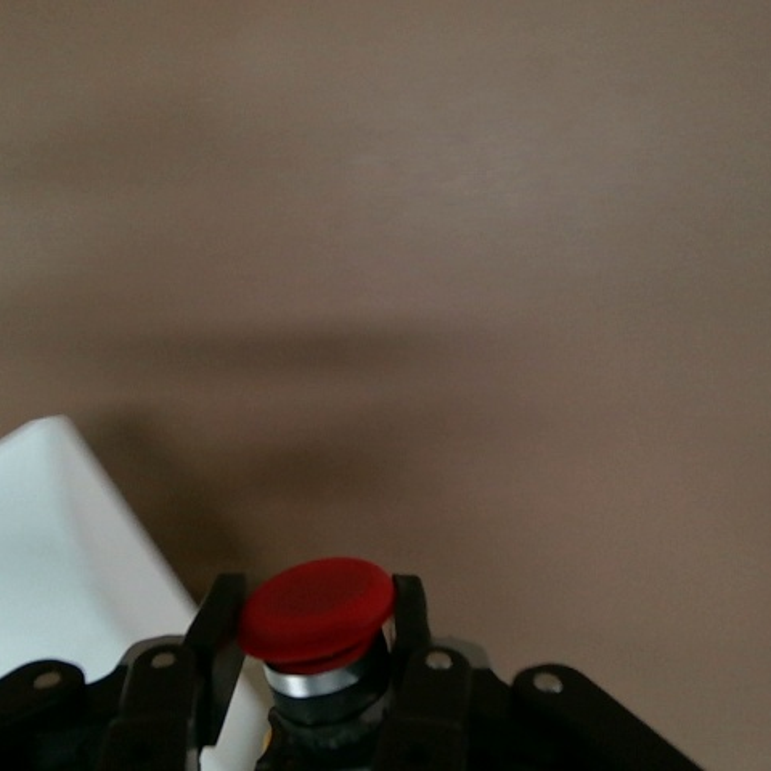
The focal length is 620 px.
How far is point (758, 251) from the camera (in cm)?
39.8
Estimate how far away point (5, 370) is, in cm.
43.5
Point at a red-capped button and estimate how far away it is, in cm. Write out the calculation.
Location: (317, 614)
Endpoints: (238, 632), (393, 601)
Span in the image = √((393 − 238)² + (632 − 601)²) = 158 px
Real span ≈ 3.5 cm
Depth = focal length × real span / span in the image = 620 × 3.5 / 158 = 13.7 cm
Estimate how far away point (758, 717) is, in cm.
46.8
